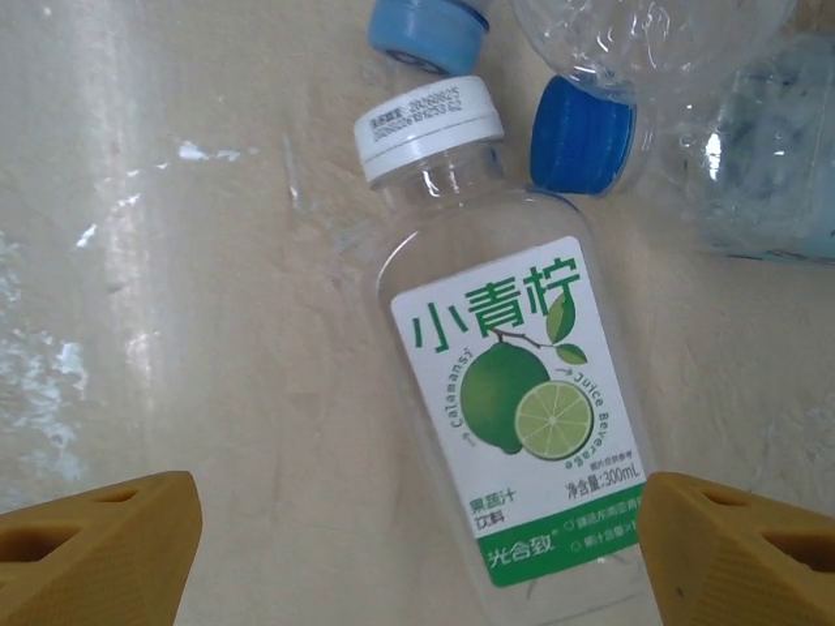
Q1. To head to the bottle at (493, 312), should the white cap at (441, 116) move down or up in the image?
A1. Down

Q2. Does shifting the gripper rightward move it toward the bottle?
A2. Yes

